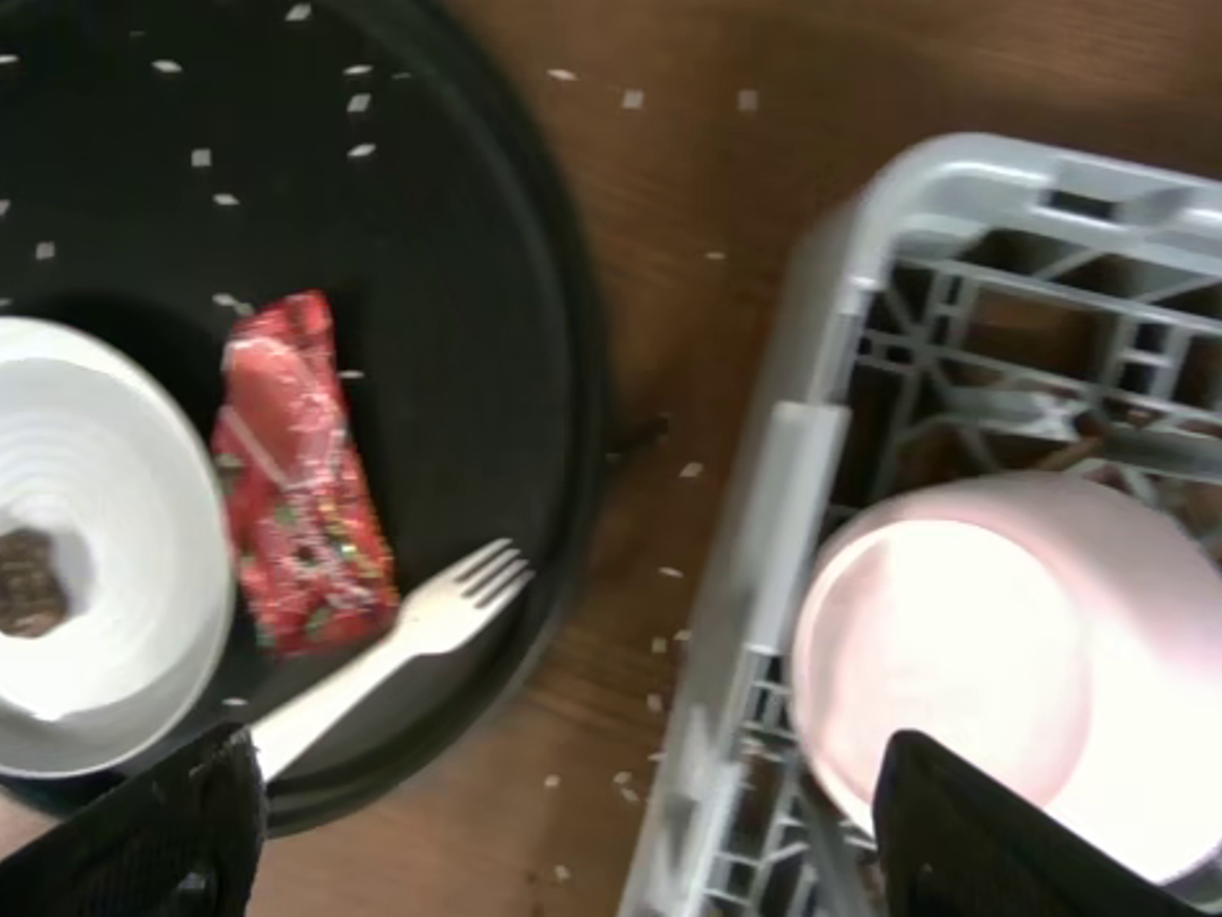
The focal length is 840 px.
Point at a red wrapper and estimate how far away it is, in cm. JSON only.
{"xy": [309, 545], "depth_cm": 32.5}
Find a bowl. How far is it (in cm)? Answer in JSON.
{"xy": [9, 436], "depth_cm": 35.0}
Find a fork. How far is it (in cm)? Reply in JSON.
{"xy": [464, 597], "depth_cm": 32.1}
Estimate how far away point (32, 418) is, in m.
0.347
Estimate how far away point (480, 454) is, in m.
0.323
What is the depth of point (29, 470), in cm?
35.0
